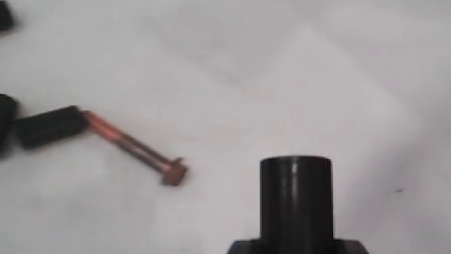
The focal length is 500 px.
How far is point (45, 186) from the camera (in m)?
0.270
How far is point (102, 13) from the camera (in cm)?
32.4
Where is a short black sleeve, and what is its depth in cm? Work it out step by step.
Pixel: (297, 195)
Endpoints: (260, 231), (332, 231)
Apparent size = 332 − 260 = 72 px
Real size ≈ 1.7 cm
Depth = focal length × real size / apparent size = 500 × 1.7 / 72 = 11.8 cm
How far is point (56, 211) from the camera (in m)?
0.266
